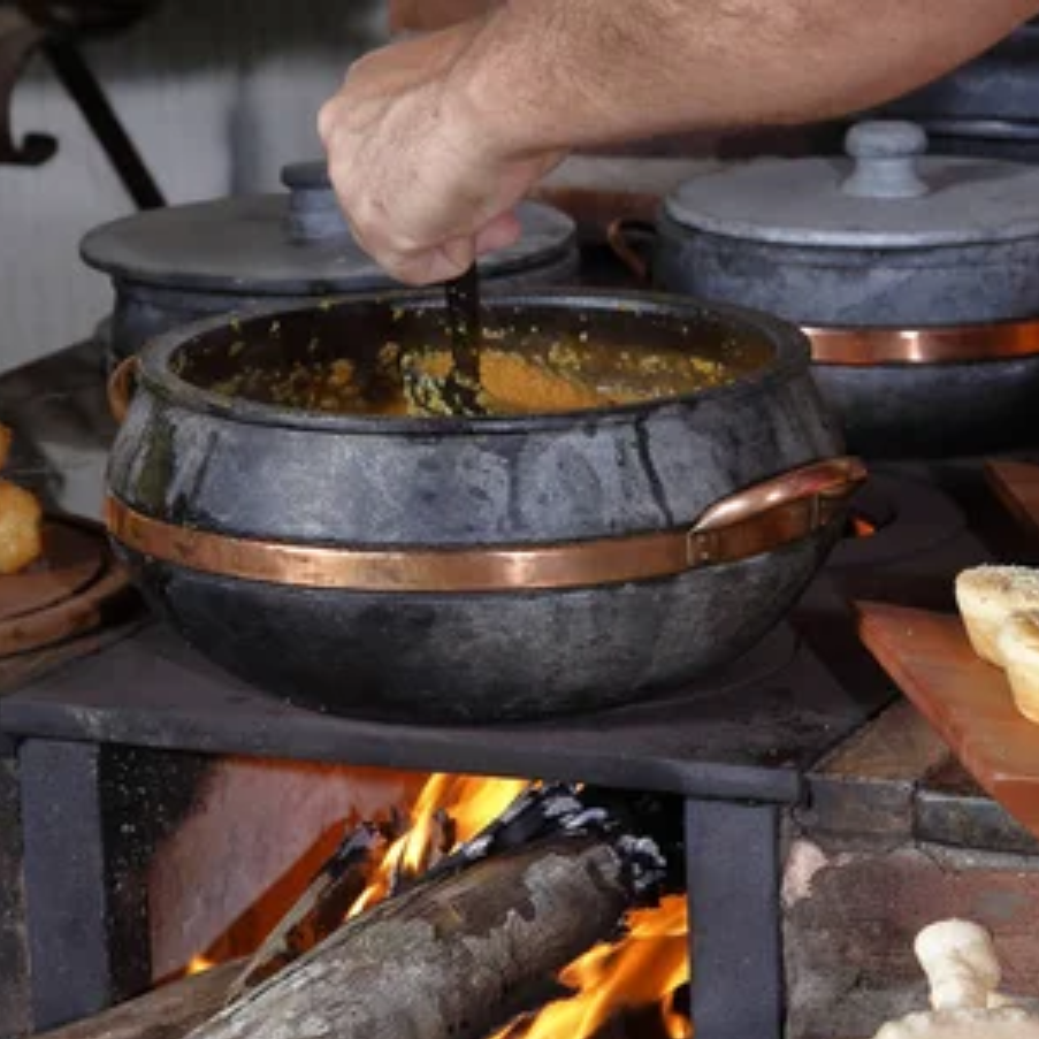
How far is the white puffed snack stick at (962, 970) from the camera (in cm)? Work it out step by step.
Edge pixels: (956, 918), (956, 1010)
Physical span: about 6.5 cm
Span in pixels = 1010 - 918 = 92 px
Focal length: about 3070 px
Depth = focal length * physical span / span in pixels = 3070 * 6.5 / 92 = 216.9 cm
